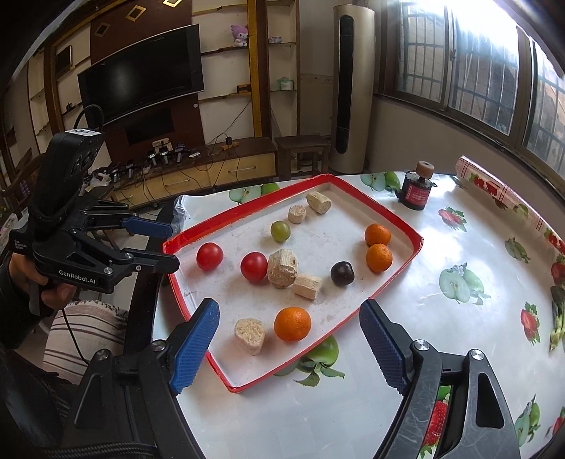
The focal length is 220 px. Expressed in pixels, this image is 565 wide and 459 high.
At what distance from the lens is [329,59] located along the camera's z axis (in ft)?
4.808

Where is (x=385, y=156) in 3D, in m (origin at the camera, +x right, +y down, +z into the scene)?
(0.924, -0.826, 1.813)

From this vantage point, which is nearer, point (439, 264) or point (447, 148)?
point (439, 264)

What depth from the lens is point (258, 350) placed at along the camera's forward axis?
181mm

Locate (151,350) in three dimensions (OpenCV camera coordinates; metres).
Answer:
(-0.055, 0.043, 0.067)

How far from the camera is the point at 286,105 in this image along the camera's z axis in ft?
5.693

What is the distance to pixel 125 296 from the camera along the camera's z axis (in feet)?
3.418

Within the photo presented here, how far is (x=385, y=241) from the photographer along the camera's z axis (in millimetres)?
266

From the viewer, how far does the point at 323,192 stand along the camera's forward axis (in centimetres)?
37.8

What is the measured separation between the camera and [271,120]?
180.8cm

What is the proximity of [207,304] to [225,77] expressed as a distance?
210.6 centimetres

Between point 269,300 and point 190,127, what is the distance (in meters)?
2.077

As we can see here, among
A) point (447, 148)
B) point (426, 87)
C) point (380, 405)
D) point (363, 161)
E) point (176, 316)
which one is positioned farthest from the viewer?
point (363, 161)

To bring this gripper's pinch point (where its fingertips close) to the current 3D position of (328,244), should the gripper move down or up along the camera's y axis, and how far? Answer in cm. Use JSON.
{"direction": "up", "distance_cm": 3.5}

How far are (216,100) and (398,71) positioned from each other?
1.732m

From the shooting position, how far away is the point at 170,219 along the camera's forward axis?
34.5 cm

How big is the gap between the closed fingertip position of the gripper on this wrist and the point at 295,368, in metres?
0.098

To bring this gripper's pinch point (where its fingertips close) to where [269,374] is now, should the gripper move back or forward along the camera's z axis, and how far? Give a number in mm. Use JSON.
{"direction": "forward", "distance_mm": 25}

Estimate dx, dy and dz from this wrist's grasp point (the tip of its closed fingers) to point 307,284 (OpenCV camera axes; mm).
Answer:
(19, 6, 93)

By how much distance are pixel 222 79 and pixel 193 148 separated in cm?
73.0

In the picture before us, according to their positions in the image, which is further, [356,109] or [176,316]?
[356,109]

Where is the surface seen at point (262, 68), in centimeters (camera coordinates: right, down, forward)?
(-22.1, -152.7, 143.6)

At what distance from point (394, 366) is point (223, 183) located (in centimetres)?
186.2

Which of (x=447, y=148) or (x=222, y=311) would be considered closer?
(x=222, y=311)

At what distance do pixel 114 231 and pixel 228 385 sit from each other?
205.3cm

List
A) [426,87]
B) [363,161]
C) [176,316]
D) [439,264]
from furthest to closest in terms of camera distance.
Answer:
[363,161] → [426,87] → [439,264] → [176,316]

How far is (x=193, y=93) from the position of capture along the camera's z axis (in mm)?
1416
